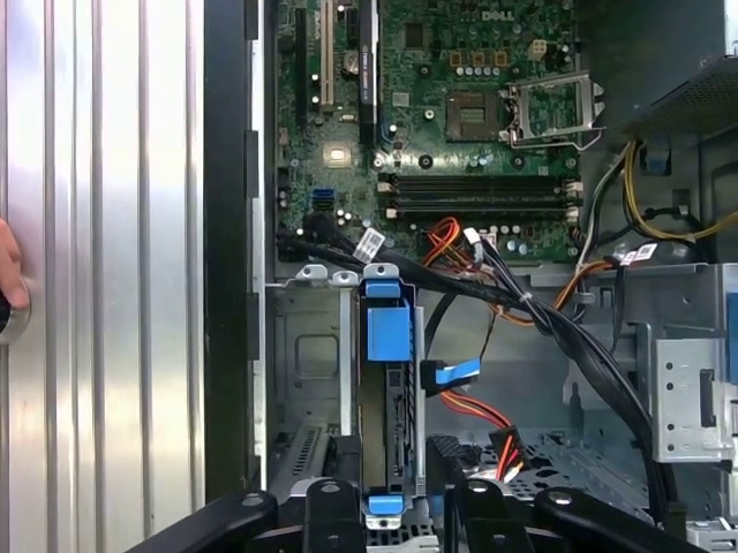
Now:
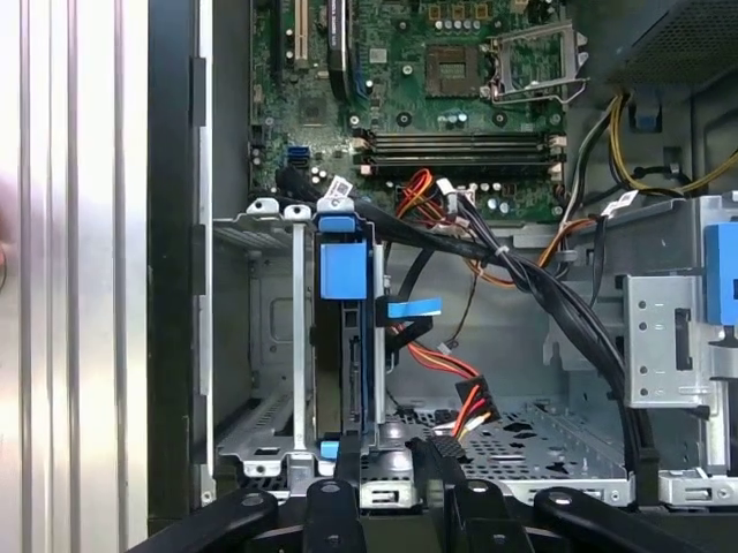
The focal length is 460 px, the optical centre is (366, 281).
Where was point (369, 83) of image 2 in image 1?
[393, 128]
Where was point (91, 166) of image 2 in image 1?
[116, 204]
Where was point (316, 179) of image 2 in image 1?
[341, 221]
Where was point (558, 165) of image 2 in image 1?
[575, 210]
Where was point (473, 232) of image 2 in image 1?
[497, 278]
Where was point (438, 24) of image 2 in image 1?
[459, 71]
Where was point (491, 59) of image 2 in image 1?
[510, 105]
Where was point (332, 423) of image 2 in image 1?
[377, 477]
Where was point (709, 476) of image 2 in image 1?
[732, 527]
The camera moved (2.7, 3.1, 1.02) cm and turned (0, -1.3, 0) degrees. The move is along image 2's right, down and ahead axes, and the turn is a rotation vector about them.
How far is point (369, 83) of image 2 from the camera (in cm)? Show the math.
Same point in image 1: (393, 128)
Lens distortion: small
With the camera's turn undone = (393, 128) rotated by (0, 1.3, 0) degrees = (403, 128)
Shift in y = 128 - 83 = 45 px
Pixels from centre = 128 - 281 = -153 px
Depth = (focal length * move down - pixels from centre * move ahead) / shift = (460 * 3.1 - (-153) * 1.02) / 45 = (1426 - (-156.06)) / 45 = 1582.06 / 45 = 35.2 cm
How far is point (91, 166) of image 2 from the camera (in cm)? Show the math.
Same point in image 1: (116, 204)
Lens distortion: small
With the camera's turn undone = (116, 204) rotated by (0, 1.3, 0) degrees = (129, 205)
Shift in y = 205 - 166 = 39 px
Pixels from centre = 205 - 281 = -76 px
Depth = (focal length * move down - pixels from centre * move ahead) / shift = (460 * 3.1 - (-76) * 1.02) / 39 = (1426 - (-77.52)) / 39 = 1503.52 / 39 = 38.6 cm
